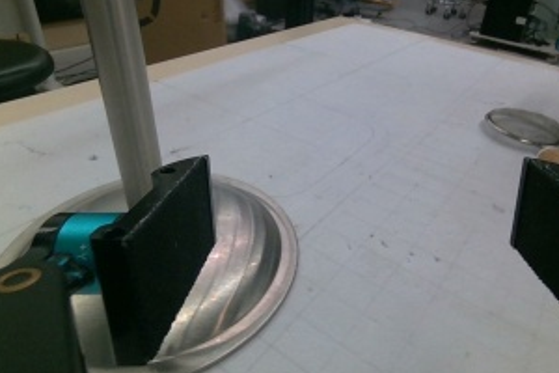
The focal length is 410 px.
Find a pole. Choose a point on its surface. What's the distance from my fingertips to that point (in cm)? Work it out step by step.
Where the fingertips would meet: at (358, 187), depth ≈ 11.4 cm
Pole: at (120, 77), depth ≈ 15.6 cm
Ahead = object depth − fingertip depth = 15.6 − 11.4 = 4.2 cm
Right of the fingertips ≈ -8.9 cm
Down from the fingertips ≈ -4.0 cm
Total distance = √(ahead² + right² + down²) = √(4.2² + (-8.9)² + (-4.0)²) = 10.6 cm
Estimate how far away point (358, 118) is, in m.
0.377
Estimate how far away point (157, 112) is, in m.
0.356
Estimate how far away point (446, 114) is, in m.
0.401
